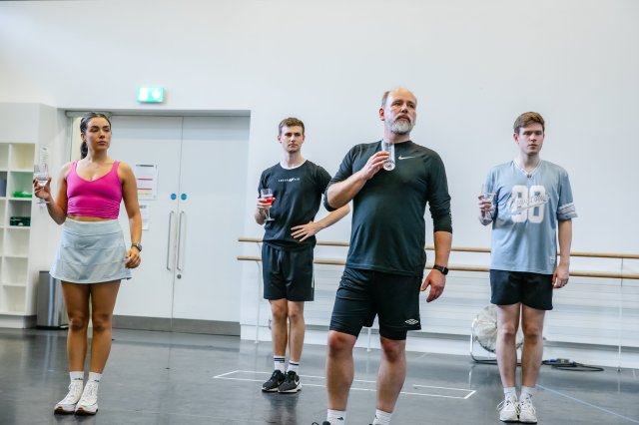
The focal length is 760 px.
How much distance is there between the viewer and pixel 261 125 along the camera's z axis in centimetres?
800

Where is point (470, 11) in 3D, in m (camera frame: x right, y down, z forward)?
(1.51, -2.01, 7.58)

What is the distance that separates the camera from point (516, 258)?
4.14m

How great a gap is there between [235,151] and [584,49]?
12.3ft

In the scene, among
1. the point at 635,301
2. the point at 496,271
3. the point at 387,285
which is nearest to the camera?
the point at 387,285

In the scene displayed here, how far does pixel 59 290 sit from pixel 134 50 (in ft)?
9.01

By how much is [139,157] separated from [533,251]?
18.2 ft

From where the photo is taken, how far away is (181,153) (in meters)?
8.46

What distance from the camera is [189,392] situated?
458 cm

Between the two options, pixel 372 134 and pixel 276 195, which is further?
pixel 372 134

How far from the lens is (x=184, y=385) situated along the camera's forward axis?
4.83 metres

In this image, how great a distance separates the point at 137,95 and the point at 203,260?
1.95 m

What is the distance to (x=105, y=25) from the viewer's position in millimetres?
8469

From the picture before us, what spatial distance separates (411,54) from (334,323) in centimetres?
498

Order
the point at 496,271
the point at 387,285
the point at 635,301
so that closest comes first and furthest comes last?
the point at 387,285
the point at 496,271
the point at 635,301

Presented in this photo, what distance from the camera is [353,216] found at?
11.0 ft

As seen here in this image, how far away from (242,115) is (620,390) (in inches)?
186

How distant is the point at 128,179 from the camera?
4035mm

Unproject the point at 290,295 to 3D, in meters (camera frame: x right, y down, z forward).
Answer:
(-0.19, 0.53, 4.81)

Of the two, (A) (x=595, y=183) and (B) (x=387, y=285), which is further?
(A) (x=595, y=183)

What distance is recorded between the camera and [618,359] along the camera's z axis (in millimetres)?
7023

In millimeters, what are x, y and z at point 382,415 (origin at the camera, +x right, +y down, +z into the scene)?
(278, 891, 3332)

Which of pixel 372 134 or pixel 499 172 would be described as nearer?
pixel 499 172
